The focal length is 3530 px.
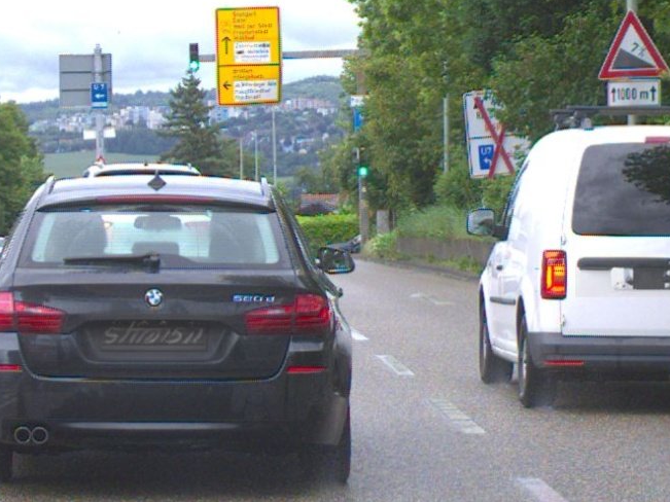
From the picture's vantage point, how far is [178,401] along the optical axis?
1527 cm

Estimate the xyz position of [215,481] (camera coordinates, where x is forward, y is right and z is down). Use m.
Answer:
(15.99, -0.54, 1.04)

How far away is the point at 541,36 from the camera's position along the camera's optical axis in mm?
57878

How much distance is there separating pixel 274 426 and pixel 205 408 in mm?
344

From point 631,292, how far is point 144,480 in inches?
232

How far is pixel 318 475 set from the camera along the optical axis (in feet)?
54.3

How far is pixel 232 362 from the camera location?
50.3 feet

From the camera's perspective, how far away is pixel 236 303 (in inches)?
606

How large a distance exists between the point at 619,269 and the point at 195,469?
5.21 meters

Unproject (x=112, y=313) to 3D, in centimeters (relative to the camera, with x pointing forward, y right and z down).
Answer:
(1532, -97, 27)

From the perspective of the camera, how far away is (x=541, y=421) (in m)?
20.2

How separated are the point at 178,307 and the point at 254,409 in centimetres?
56

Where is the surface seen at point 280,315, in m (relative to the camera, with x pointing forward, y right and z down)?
(15.40, -0.24, 0.28)

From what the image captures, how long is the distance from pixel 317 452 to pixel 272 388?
1146mm

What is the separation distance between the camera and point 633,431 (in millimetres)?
19580

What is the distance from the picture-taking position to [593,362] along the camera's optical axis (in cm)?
2124

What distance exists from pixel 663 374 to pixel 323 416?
7.09 m

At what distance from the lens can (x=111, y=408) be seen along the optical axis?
50.3ft
